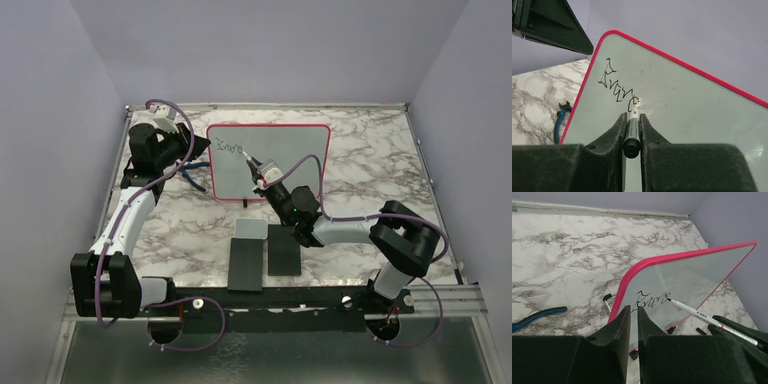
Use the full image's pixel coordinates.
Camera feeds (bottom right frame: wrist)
The gap from the gripper tips to the white marker pen located at (704, 318) is around 11.9 centimetres.
